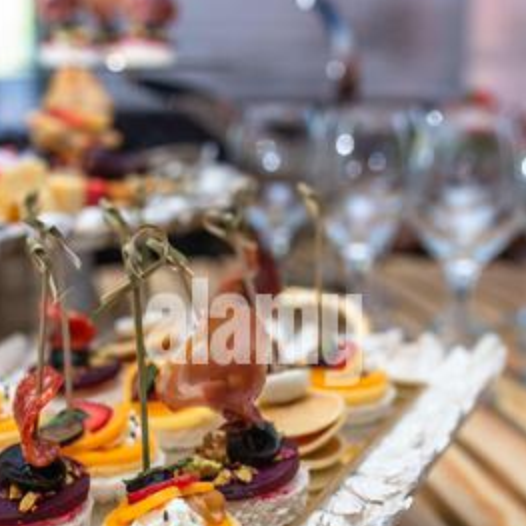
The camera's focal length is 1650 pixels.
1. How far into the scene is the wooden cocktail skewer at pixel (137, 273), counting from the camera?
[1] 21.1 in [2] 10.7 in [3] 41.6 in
1
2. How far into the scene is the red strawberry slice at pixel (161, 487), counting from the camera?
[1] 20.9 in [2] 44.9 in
1
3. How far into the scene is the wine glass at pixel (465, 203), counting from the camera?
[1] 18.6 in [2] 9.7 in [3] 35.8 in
3
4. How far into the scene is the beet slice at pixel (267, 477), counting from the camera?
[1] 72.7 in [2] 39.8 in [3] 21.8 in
3
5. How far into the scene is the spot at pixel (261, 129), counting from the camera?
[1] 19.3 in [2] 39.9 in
2
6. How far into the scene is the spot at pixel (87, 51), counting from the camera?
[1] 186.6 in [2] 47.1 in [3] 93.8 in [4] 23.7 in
2
